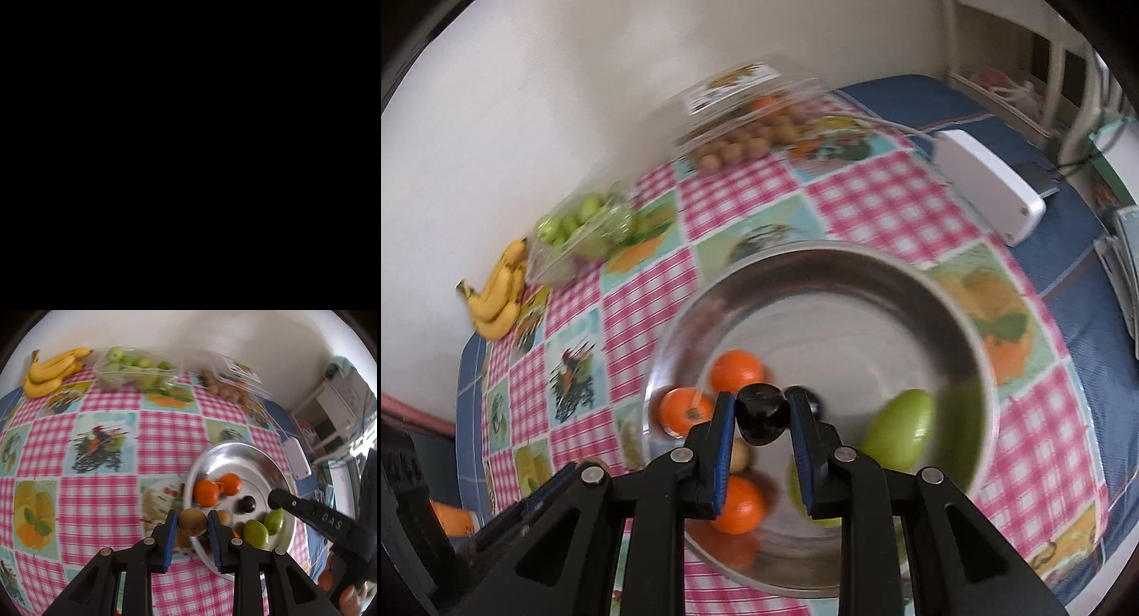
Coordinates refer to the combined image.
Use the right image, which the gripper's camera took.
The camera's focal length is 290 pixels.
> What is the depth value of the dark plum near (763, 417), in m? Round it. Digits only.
0.12
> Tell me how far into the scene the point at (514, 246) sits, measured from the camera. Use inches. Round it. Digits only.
14
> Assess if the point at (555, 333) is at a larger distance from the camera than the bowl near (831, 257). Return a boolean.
True
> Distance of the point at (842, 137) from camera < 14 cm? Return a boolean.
False
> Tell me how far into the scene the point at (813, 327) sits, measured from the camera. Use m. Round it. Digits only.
0.21
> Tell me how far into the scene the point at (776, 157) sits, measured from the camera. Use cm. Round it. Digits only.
29
